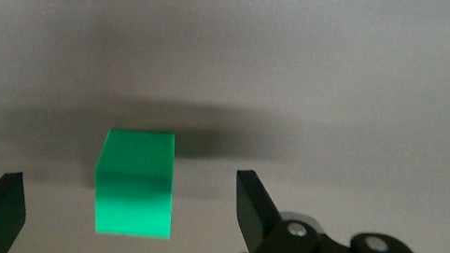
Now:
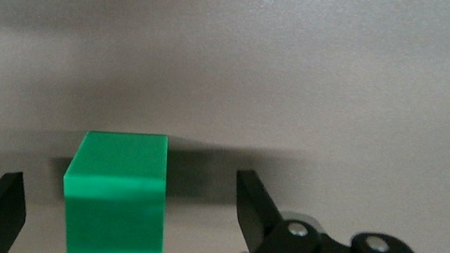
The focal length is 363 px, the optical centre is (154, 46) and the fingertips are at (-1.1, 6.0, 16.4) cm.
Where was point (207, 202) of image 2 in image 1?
[209, 159]
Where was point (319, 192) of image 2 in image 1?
[315, 156]
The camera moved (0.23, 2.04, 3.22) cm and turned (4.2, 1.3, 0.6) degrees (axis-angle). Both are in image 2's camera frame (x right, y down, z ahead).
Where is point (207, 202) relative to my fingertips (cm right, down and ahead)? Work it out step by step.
Match in image 1: (209, 159)
Lens distortion: too large to triangulate
Depth ≈ 15.4 cm
Right of the camera = (x - centre x) × depth / focal length = (207 - 154) × 15.4 / 363 = 2.2 cm
Down from the camera = (y - centre y) × depth / focal length = (202 - 46) × 15.4 / 363 = 6.6 cm
Offset = (right, down, depth) - fingertips = (2.2, 6.6, 15.4) - (-1.1, 6.0, 16.4) = (3.3, 0.6, -1.0) cm
Between the fingers? maybe
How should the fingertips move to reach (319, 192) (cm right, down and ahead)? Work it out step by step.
Match in image 1: (315, 156)
Lens distortion: small
Without the rotation = (315, 156) rotated by (-4.2, -1.3, -0.6) degrees = (310, 183)
Disparity in x = 310 - 319 = -9 px, too small to triangulate
Depth ≈ 15.0 cm
Right of the camera = (x - centre x) × depth / focal length = (319 - 154) × 15.0 / 363 = 6.8 cm
Down from the camera = (y - centre y) × depth / focal length = (192 - 46) × 15.0 / 363 = 6.0 cm
Offset = (right, down, depth) - fingertips = (6.8, 6.0, 15.0) - (-1.1, 6.0, 16.4) = (7.9, 0.0, -1.4) cm
Between the fingers? no
